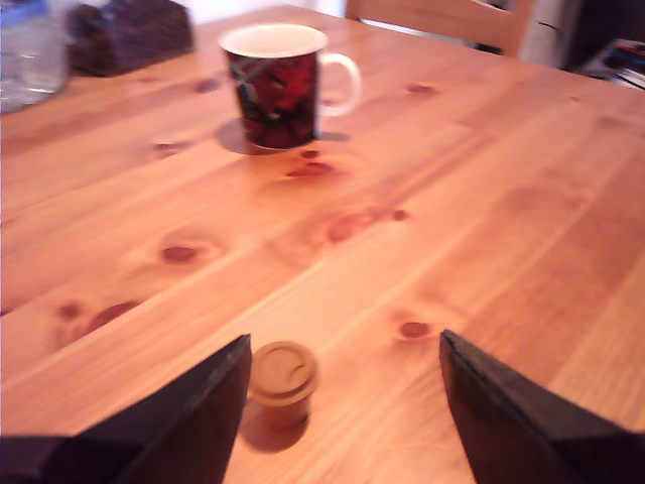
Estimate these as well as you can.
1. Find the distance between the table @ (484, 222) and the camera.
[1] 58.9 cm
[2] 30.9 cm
2
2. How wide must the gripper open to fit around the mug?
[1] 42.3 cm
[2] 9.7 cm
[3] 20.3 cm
2
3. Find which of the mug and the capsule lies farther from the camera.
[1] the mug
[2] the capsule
1
